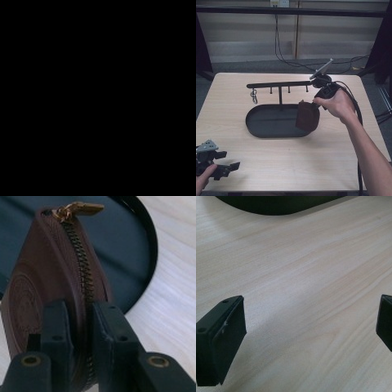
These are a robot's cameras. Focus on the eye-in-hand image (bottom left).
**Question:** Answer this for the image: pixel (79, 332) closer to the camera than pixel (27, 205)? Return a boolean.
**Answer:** True

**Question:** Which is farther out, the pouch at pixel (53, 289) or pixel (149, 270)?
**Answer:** That's pixel (149, 270).

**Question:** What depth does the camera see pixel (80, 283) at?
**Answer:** Its depth is about 12 cm.

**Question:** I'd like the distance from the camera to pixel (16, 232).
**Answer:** Around 27 cm.

